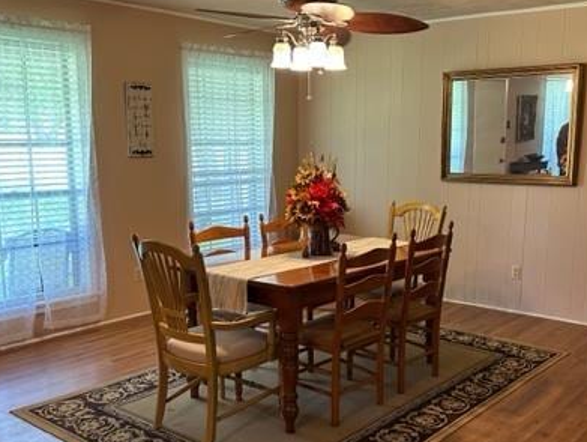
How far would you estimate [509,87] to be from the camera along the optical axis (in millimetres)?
5167

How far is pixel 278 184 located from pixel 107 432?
3.55 m

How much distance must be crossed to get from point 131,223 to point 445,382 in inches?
110

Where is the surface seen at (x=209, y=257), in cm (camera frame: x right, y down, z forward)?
(-49, 22, 396)

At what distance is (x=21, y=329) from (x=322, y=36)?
9.58 feet

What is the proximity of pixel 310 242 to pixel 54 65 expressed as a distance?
2.26 m

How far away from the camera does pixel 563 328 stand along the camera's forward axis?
4.88 meters

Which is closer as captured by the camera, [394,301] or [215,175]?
[394,301]

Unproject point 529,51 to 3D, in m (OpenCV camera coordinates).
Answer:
(1.82, -1.30, 5.09)

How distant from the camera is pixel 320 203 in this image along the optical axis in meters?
3.71

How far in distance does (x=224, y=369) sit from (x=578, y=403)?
6.35ft

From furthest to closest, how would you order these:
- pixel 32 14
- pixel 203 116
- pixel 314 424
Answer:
pixel 203 116, pixel 32 14, pixel 314 424

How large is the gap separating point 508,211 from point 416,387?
2.16 m

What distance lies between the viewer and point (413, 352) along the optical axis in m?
4.31

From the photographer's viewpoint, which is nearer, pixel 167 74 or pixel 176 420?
pixel 176 420

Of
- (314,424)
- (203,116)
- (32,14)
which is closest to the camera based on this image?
(314,424)

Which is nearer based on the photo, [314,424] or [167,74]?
[314,424]

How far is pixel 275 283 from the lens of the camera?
3.15 metres

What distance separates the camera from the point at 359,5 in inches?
194

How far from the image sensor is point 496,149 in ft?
17.4

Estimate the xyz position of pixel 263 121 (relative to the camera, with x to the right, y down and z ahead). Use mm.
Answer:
(-267, -907, 6200)

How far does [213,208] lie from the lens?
5.89m

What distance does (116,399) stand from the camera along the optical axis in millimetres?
3691
